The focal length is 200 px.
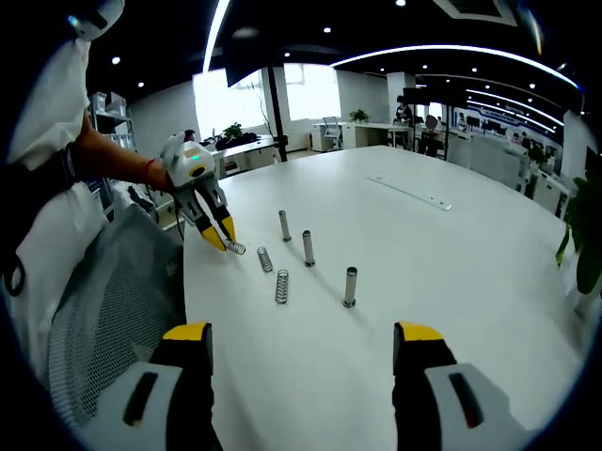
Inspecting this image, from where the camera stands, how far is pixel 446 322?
0.594 feet

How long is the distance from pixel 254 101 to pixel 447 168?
14.713 ft

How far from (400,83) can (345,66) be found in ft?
5.24

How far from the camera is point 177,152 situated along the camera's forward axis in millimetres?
228

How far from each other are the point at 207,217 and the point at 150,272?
147 mm

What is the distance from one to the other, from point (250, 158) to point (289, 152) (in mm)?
2465

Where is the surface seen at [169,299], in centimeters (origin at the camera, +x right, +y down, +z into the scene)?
(-22.5, 11.0, 26.4)

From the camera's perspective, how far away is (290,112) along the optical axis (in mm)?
4342

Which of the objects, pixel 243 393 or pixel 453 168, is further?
pixel 453 168

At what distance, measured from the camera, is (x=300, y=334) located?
0.21 meters

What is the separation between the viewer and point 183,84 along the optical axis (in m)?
2.83

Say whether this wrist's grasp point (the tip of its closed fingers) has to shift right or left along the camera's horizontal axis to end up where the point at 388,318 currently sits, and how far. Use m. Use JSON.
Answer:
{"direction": "right", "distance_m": 0.098}

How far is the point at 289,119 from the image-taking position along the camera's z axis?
14.541 feet

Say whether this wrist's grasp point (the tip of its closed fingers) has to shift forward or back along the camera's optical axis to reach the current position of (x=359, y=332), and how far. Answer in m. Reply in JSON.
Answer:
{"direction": "forward", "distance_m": 0.074}

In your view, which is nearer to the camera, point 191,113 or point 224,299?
point 224,299

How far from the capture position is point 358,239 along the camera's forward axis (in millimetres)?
348

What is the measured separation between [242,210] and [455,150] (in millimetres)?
1103

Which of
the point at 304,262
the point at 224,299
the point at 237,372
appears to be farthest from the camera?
the point at 304,262

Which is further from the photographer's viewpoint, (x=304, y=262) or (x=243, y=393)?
(x=304, y=262)

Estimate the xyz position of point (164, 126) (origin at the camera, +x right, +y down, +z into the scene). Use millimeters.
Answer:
(-3070, -2352, 3069)

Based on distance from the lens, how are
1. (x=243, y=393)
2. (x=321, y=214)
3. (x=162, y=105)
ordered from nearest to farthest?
1. (x=243, y=393)
2. (x=321, y=214)
3. (x=162, y=105)

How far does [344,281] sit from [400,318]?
0.10 meters

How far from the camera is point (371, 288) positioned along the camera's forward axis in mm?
251

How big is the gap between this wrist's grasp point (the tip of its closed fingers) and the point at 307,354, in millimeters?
91

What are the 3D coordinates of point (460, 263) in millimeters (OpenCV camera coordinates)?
(262, 51, 255)

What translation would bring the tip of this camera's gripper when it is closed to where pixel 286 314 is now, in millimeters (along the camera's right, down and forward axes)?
(-26, 40, 108)

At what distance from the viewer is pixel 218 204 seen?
31.4 cm
